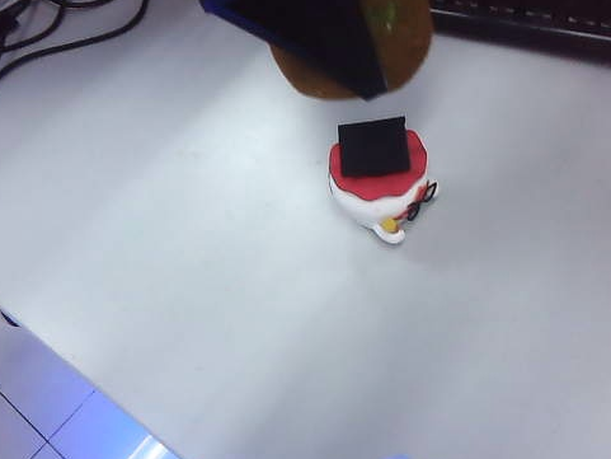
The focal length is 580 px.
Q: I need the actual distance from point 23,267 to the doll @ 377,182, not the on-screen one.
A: ~9.0 inches
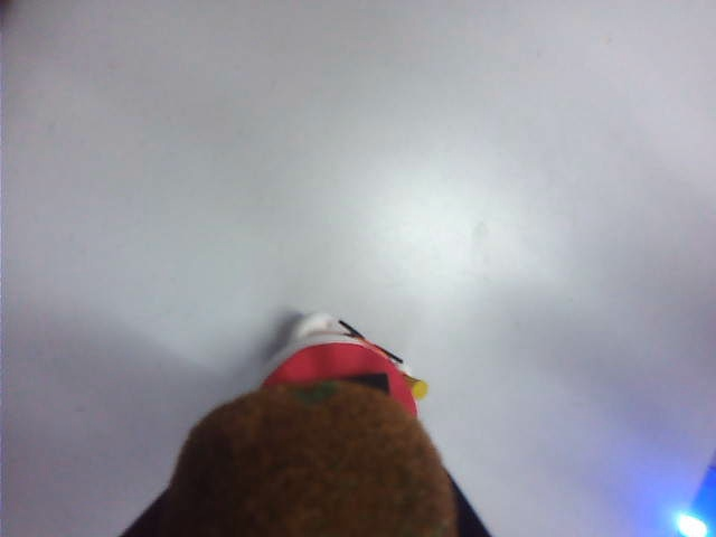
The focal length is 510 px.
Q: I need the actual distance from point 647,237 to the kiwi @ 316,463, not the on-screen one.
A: ~8.2 inches
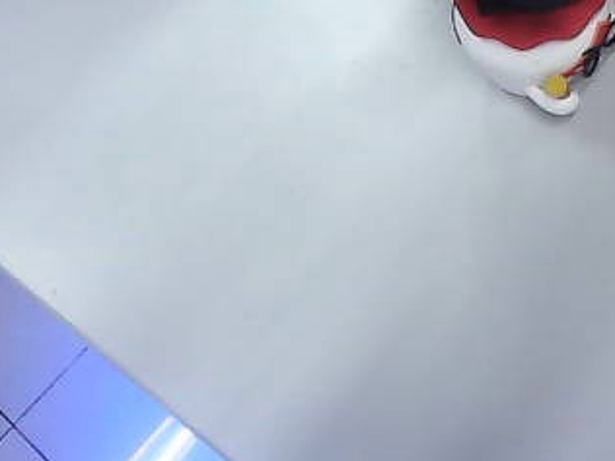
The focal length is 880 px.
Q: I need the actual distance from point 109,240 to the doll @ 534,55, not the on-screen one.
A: ~6.6 inches
